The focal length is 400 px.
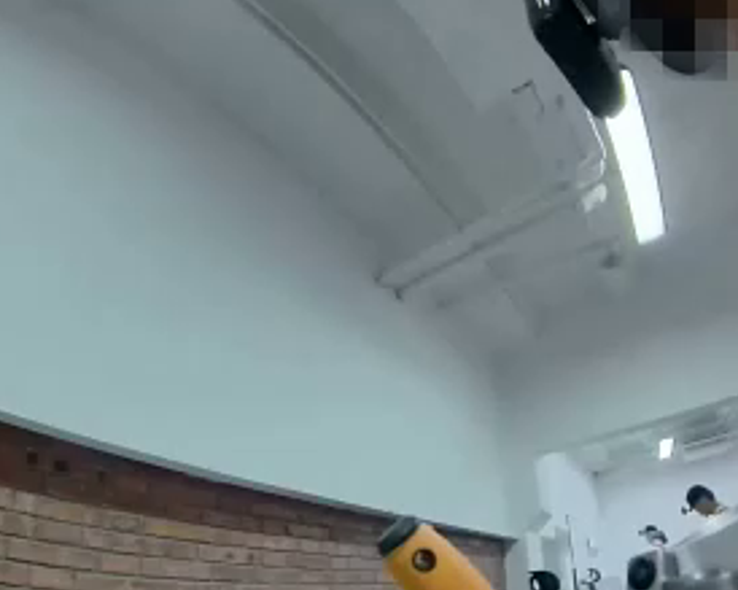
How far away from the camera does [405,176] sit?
2480 millimetres

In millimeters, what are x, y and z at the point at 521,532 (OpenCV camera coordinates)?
(1276, 1806, 2796)

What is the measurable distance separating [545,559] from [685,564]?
395.1 centimetres

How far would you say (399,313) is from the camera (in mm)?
2565

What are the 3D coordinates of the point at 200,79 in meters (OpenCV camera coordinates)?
(-0.784, -1.103, 1.914)

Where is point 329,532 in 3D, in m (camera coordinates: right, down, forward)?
(-0.146, 0.958, 1.457)

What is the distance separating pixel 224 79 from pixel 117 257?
1243 mm

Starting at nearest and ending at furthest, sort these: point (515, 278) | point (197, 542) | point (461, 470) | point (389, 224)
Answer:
1. point (197, 542)
2. point (461, 470)
3. point (389, 224)
4. point (515, 278)

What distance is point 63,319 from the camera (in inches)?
35.52

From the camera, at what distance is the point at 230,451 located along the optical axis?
3.677 ft

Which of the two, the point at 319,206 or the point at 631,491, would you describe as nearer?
the point at 319,206

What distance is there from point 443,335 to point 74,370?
2.52m

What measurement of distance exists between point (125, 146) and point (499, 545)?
11.388 feet

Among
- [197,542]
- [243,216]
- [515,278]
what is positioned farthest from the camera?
[515,278]

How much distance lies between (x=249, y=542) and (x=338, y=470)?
457mm

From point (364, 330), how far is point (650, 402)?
2.40 meters

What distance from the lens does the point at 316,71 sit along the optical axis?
1.92 m

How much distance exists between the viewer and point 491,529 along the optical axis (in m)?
2.43

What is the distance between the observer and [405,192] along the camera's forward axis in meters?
2.56

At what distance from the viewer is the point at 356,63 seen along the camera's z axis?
6.797 ft

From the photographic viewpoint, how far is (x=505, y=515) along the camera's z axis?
2727 mm

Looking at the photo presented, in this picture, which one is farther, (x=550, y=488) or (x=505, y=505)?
(x=550, y=488)

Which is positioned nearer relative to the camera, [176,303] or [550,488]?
[176,303]
